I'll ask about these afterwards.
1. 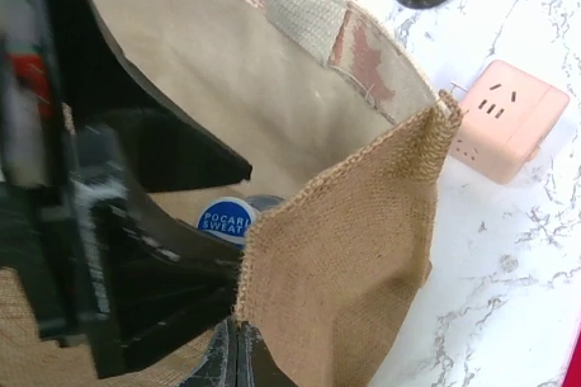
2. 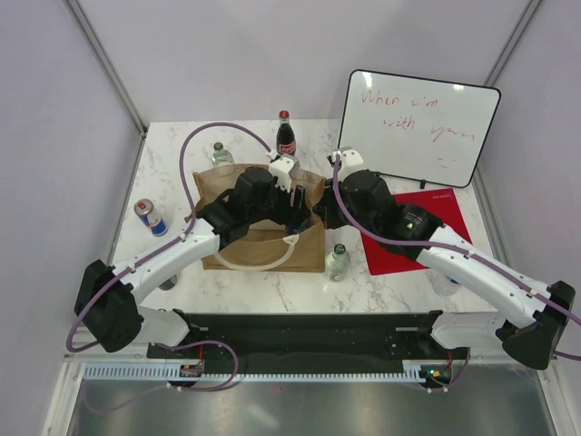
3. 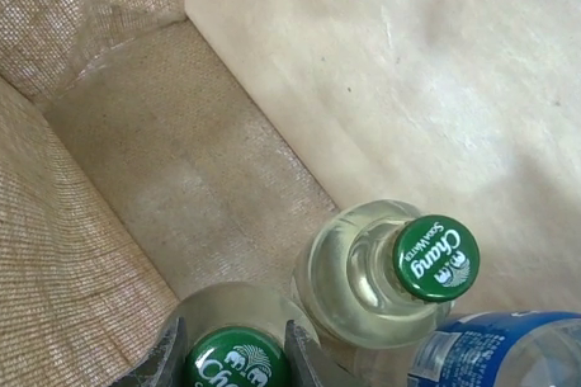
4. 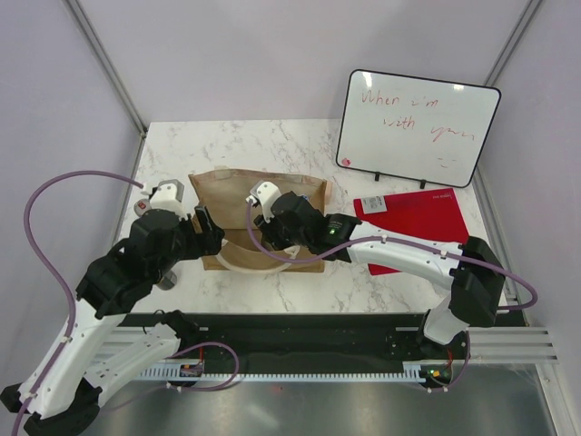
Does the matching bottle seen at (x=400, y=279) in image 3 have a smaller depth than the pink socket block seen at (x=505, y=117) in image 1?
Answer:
yes
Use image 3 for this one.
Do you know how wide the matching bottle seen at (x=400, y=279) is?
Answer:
6 cm
